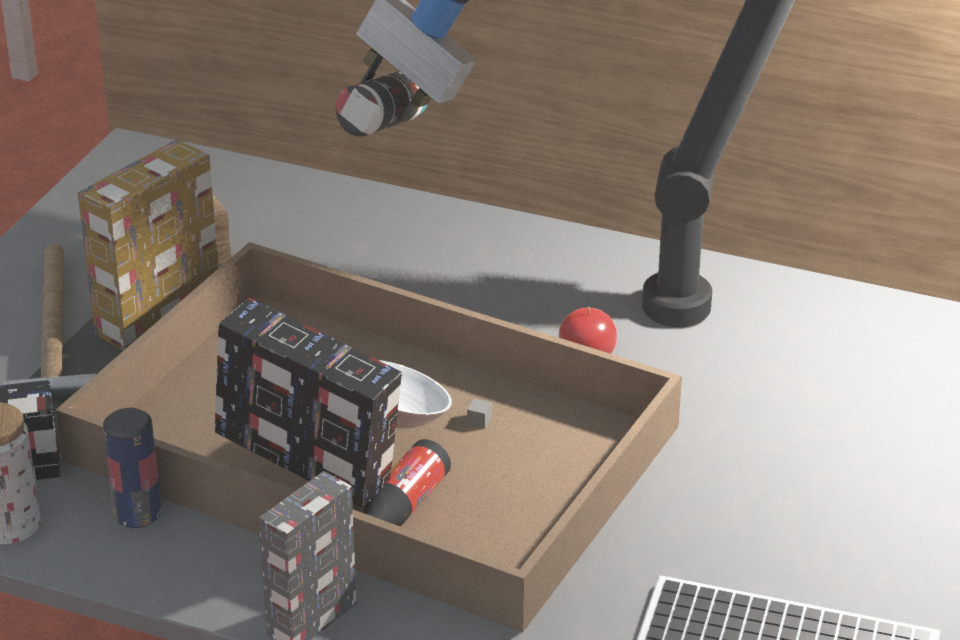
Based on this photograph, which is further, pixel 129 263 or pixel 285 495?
pixel 129 263

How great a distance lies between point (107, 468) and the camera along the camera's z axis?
2479 mm

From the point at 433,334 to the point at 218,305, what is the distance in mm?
275

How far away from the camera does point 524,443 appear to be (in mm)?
2538

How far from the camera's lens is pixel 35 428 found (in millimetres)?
2442

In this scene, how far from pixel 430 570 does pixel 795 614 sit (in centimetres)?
38.7

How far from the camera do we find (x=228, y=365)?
235.5cm

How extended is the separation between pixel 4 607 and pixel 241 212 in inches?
41.08

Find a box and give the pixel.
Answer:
(305,399)

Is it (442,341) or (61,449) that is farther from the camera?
(442,341)

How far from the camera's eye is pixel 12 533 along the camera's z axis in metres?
2.377

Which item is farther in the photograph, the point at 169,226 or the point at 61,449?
the point at 169,226

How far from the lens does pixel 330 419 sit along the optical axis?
91.05 inches

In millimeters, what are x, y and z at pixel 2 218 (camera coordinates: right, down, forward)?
(-1021, -217, 4641)

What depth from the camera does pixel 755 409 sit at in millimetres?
2598

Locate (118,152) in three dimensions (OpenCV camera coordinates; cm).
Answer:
(-51.4, -23.8, 308.7)

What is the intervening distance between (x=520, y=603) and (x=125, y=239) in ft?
2.307

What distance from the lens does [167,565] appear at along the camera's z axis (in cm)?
236.5
